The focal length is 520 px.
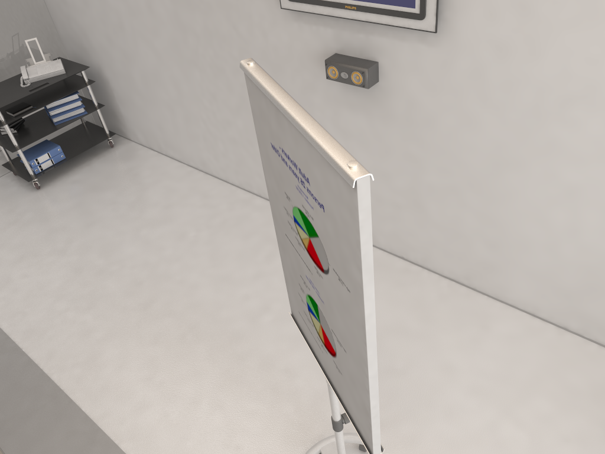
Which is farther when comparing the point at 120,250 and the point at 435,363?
the point at 120,250

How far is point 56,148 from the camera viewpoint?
16.5ft

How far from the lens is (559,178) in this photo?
2.60m

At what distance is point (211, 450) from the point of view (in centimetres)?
280

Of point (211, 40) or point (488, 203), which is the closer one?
point (488, 203)

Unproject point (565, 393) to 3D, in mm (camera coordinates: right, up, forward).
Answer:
(1413, -893, 2814)

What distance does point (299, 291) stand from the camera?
71.3 inches

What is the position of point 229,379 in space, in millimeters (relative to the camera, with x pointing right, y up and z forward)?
(-436, -909, 3131)

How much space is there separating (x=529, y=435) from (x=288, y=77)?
8.27 feet

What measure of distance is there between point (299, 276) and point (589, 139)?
5.21 ft

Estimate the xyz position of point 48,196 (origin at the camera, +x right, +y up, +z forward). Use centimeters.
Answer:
(-238, 28, 490)

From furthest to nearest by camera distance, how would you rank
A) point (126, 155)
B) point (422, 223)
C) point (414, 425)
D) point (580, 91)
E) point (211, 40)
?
point (126, 155) → point (211, 40) → point (422, 223) → point (414, 425) → point (580, 91)

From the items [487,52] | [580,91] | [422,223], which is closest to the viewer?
[580,91]

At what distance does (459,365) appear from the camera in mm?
3020

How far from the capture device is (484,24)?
7.91ft

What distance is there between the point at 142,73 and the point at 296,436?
3372 millimetres

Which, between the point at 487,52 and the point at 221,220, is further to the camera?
the point at 221,220

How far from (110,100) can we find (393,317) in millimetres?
3716

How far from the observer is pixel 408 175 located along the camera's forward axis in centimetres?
325

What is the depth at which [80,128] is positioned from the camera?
5.58 metres

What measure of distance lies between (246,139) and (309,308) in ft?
8.70

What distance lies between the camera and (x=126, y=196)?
474cm

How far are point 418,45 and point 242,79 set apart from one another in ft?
4.91
